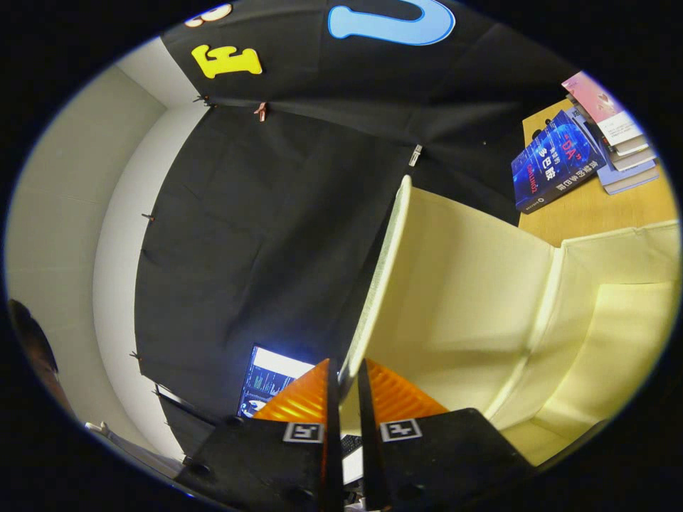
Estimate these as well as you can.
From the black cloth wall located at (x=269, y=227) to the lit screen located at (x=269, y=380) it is 66 cm.
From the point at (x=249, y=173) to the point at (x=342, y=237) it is 54 cm.
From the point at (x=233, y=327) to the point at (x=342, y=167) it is 88 cm.
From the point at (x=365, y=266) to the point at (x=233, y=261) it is 53 cm.
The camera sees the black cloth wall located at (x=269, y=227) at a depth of 89 cm.
